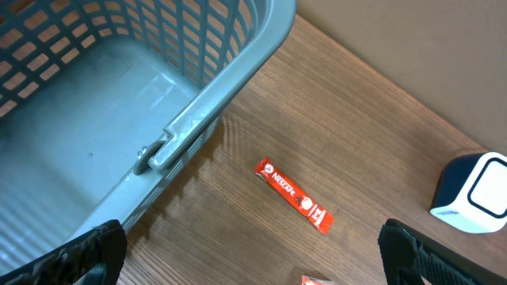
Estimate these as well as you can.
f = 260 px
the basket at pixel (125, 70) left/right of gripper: left
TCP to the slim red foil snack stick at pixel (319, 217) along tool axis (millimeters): 251
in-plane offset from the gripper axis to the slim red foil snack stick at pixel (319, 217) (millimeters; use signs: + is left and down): -106, 219
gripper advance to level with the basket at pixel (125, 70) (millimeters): 342
